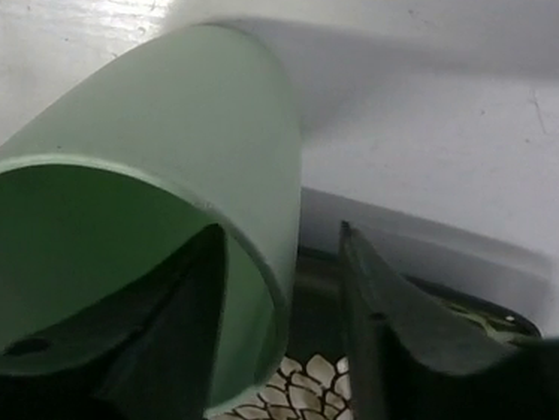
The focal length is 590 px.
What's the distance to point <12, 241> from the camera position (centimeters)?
14.5 cm
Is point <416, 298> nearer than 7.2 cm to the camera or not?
no
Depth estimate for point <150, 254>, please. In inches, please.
7.3 in
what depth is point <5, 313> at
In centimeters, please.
14.5 cm
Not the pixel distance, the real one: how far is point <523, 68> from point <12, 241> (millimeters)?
161 mm
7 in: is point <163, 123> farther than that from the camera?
no
